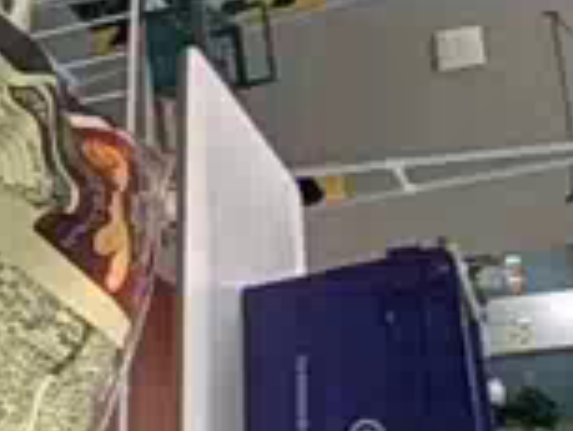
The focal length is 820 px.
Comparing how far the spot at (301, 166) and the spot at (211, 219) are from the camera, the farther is the spot at (301, 166).
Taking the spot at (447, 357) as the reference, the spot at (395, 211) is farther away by 1.39 meters.
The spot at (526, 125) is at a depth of 2.20 meters.
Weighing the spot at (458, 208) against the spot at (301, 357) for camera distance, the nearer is the spot at (301, 357).
